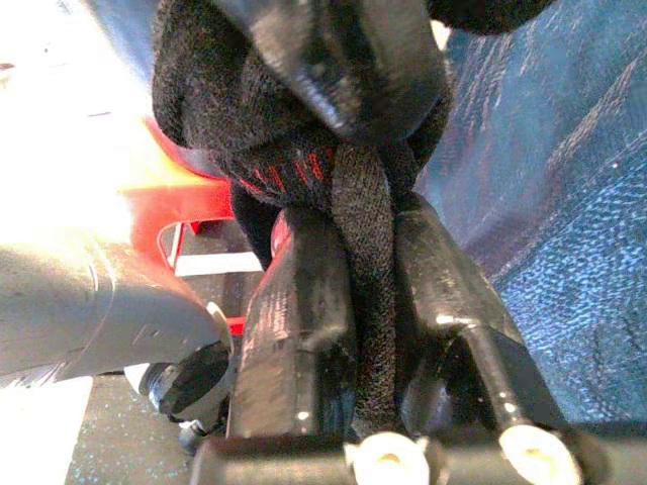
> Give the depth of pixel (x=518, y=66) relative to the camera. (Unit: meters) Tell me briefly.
Pixel (x=518, y=66) sits 0.278 meters from the camera.
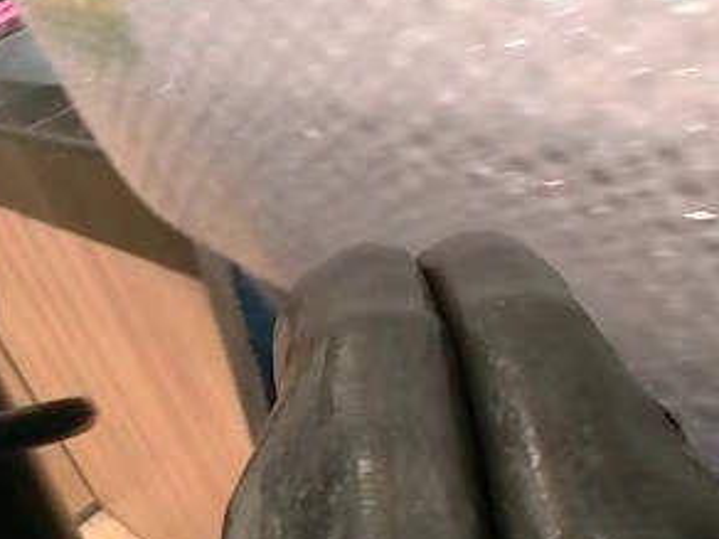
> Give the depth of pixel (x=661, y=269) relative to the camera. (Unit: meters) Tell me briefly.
Pixel (x=661, y=269) sits 0.163 meters from the camera.
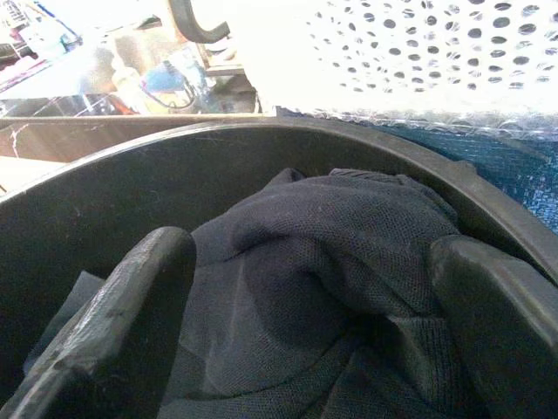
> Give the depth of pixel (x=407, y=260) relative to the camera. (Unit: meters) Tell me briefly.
Pixel (x=407, y=260) sits 0.099 meters from the camera.
